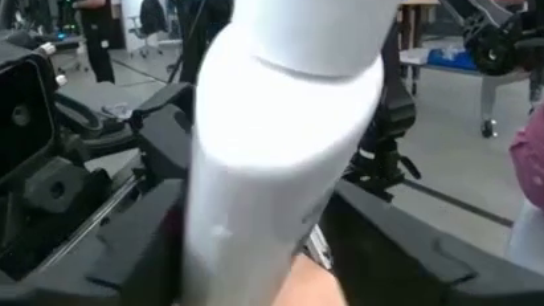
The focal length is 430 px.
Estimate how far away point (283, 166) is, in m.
0.066
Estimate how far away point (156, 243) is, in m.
0.077
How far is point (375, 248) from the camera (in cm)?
7.9
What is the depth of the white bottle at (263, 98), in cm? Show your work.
Actual size ≈ 2.8 cm
Edges: (198, 77), (363, 131)
Size in the image = sqrt((363 - 198)^2 + (131 - 77)^2) = 174 px
Depth = focal length * actual size / size in the image = 430 * 2.8 / 174 = 6.9 cm
